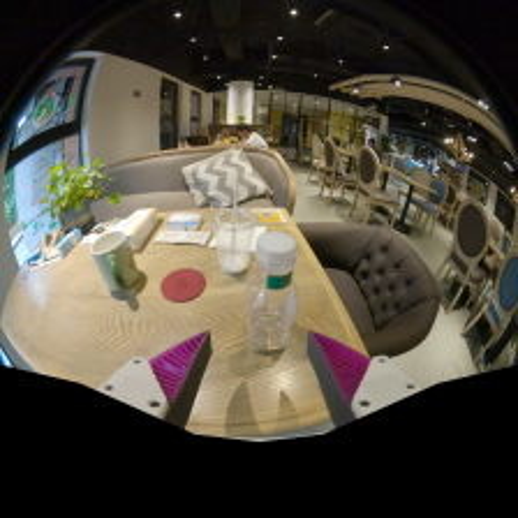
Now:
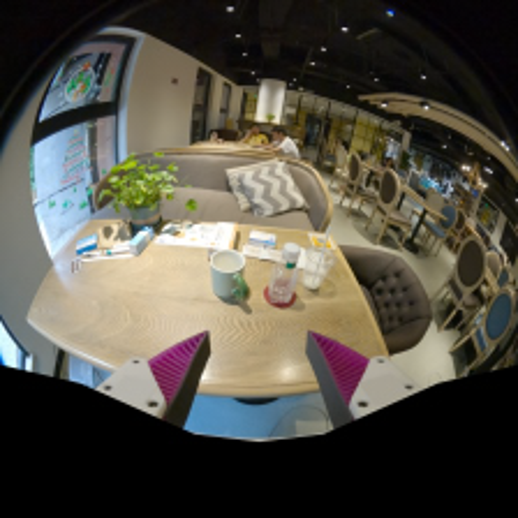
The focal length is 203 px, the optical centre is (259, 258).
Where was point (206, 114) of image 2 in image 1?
[177, 124]
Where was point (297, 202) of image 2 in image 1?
[257, 188]
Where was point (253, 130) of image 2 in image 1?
[223, 133]
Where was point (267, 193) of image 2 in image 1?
[222, 183]
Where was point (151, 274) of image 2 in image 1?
[66, 273]
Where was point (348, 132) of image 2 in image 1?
[324, 126]
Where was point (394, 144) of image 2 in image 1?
[372, 131]
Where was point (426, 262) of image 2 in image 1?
[421, 241]
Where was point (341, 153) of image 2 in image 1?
[315, 143]
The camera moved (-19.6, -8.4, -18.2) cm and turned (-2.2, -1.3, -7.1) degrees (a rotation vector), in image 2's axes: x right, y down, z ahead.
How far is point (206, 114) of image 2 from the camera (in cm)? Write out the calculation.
In image 1: (177, 124)
Lens distortion: too large to triangulate
Depth: about 361.2 cm
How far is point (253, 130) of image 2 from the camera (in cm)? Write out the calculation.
In image 1: (223, 133)
Lens distortion: too large to triangulate
Depth: about 337.5 cm
